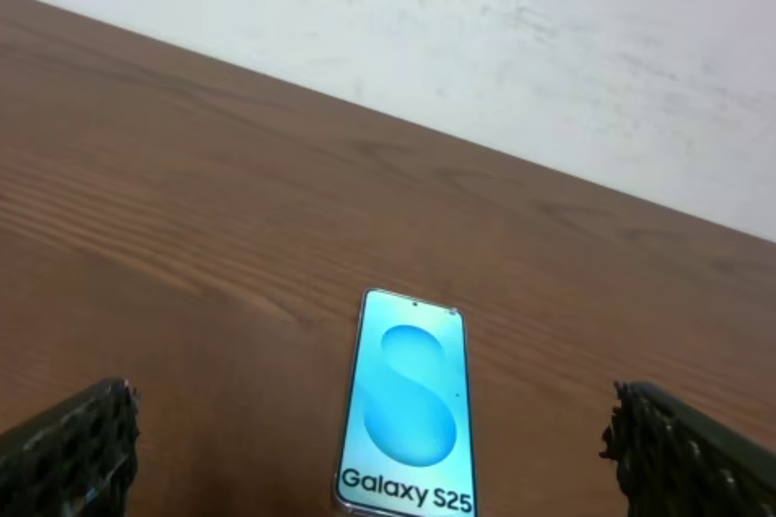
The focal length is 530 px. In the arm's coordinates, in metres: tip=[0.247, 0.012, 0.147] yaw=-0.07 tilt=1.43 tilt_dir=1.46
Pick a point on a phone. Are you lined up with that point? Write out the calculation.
Phone: at (407, 451)
Going straight down, the gripper lands: below the image
Offset right in the image ≈ 0.063 m
Offset up in the image ≈ 0.094 m
Image right, in the arm's axes = (cos(yaw), sin(yaw)) = (cos(-0.07), sin(-0.07)) = (0.998, -0.070)
Image up, in the arm's axes = (-sin(yaw), cos(yaw)) = (0.070, 0.998)
Move = offset right × image right + offset up × image up = 0.063 × (0.998, -0.070) + 0.094 × (0.070, 0.998) = (0.069, 0.089) m
New position = tip + move = (0.247, 0.012) + (0.069, 0.089) = (0.316, 0.101) m
Length of the move = √(0.069² + 0.089²) = 0.113 m
Lined up (within 0.02 m)? 0.113 ≥ 0.02, so no
